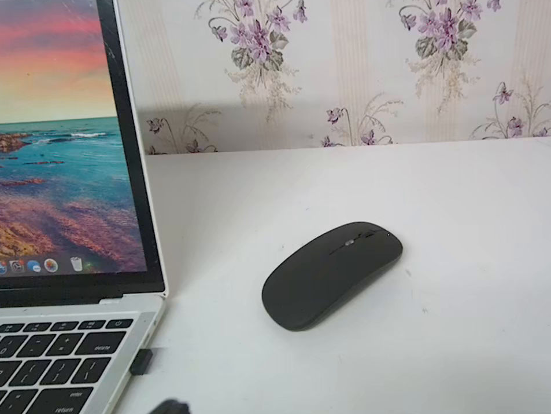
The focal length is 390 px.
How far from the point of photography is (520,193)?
1.082 feet

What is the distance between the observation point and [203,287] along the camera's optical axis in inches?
12.67

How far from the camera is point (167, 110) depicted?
1.731ft

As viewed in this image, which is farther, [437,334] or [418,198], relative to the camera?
[418,198]

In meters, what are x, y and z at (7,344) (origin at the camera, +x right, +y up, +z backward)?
(-0.171, -0.085, -0.311)

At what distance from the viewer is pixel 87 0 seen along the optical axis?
27.4cm

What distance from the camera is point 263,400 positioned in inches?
9.26

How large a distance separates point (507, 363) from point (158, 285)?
0.807 ft

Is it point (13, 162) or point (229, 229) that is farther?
point (229, 229)

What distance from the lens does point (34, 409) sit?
0.26 metres

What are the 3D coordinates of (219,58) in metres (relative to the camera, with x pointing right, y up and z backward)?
(-0.059, 0.163, -0.483)

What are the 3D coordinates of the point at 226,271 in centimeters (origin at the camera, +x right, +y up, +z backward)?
(-3.4, -4.8, -33.1)

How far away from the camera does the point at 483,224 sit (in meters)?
0.31

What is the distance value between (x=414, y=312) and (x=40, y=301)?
0.28 m

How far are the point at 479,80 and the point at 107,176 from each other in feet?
1.28

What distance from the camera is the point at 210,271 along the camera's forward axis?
1.098ft

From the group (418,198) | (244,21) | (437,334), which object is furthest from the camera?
(244,21)

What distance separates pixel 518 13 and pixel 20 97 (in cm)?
45.5

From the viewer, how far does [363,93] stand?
18.16 inches

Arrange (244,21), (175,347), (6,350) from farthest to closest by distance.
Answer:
(244,21)
(6,350)
(175,347)

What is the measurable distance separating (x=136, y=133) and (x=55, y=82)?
5.8 cm

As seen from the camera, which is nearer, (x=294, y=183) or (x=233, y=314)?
(x=233, y=314)

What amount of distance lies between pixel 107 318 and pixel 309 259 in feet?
0.47
